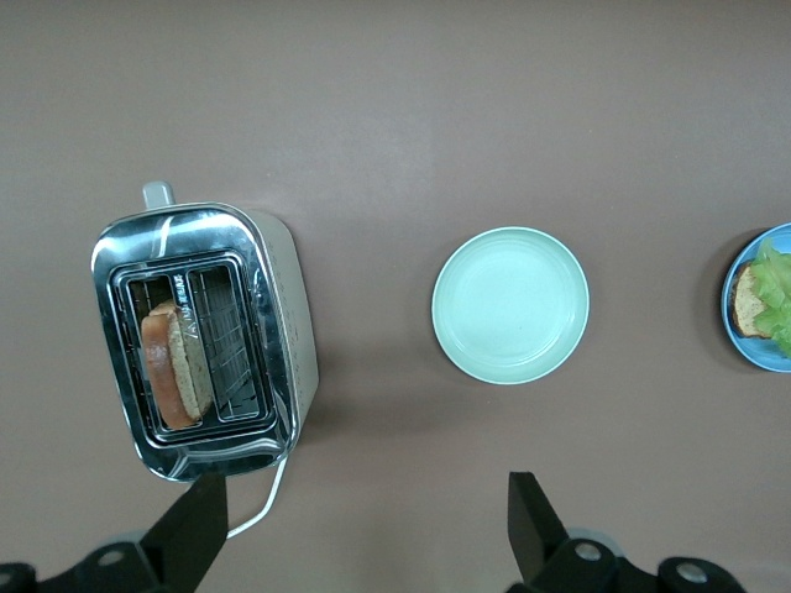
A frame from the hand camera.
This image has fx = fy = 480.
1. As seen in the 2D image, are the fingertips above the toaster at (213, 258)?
no
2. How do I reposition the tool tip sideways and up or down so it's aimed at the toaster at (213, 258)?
14.9 cm left and 7.7 cm up
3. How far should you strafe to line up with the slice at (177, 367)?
16.9 cm left
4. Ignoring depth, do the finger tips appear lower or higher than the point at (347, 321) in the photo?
lower
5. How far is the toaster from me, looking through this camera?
~40.8 cm
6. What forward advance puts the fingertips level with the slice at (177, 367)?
~22.0 cm
